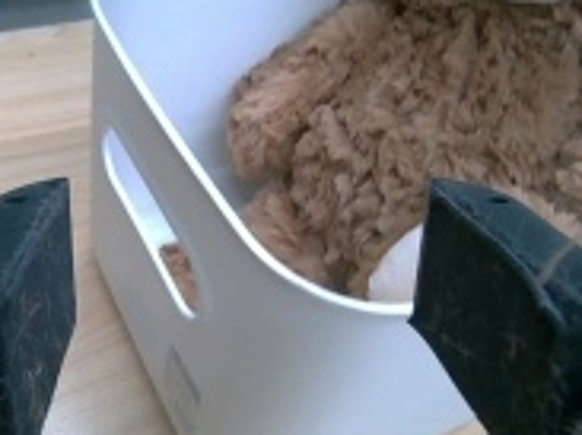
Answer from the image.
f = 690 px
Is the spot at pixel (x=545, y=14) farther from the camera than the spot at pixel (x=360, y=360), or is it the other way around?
the spot at pixel (x=545, y=14)
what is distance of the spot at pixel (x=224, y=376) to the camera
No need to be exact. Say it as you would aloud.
twenty-two centimetres
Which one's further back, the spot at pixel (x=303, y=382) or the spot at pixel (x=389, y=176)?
the spot at pixel (x=389, y=176)
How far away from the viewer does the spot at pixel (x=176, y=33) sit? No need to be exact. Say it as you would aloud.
twenty-nine centimetres
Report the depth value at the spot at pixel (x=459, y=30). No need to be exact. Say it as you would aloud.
twenty-eight centimetres
